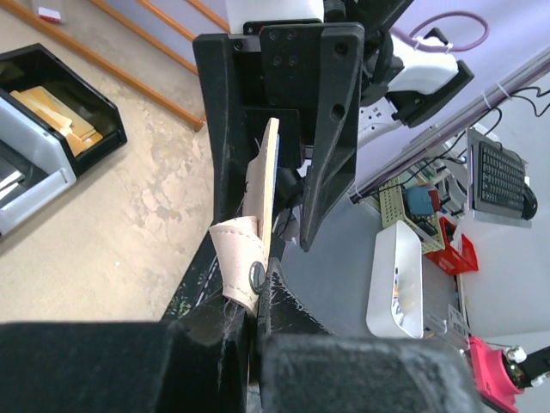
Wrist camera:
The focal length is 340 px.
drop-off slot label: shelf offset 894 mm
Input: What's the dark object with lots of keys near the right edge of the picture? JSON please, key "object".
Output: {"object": "keyboard"}
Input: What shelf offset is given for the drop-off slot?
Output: 894 mm
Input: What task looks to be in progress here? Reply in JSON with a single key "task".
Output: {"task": "handling a flat item that has a pale strap with a snap, held between gripper fingers"}
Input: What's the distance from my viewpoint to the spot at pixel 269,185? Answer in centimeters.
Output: 13.8
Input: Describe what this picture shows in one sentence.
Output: A tilted wrist-camera view of black robot grippers around a flat item with a pale snap strap, with trays, baskets, a keyboard and cables in the background.
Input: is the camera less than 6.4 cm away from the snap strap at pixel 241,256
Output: nope
